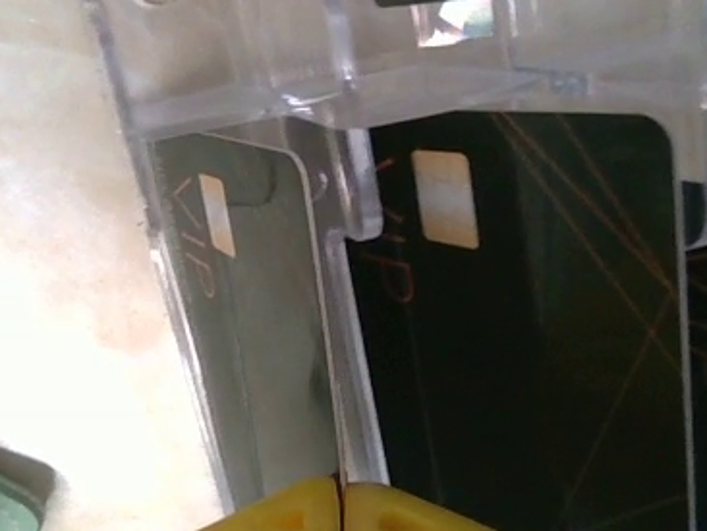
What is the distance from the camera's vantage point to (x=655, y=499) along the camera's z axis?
0.255 feet

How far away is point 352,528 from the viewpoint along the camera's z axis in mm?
78

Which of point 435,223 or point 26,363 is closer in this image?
point 435,223

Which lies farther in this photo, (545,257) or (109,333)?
(109,333)

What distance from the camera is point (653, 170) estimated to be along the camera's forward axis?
65 mm

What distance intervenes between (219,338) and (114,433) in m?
0.030

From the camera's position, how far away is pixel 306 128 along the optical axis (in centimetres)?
9.6

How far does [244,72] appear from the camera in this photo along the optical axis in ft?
0.401

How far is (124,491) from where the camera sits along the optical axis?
143 mm

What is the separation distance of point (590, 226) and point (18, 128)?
91 millimetres

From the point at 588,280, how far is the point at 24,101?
9.1cm

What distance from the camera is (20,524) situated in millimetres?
140

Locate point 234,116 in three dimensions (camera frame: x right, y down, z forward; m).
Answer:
(-0.017, -0.022, 0.110)

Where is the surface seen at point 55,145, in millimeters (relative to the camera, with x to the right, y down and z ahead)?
(-48, -19, 121)

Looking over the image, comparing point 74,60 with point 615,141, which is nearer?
point 615,141

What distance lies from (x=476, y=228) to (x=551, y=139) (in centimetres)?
1.5

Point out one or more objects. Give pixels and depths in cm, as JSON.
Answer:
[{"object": "credit card", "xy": [263, 323], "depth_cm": 11.5}]

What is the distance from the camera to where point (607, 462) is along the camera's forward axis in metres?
0.081
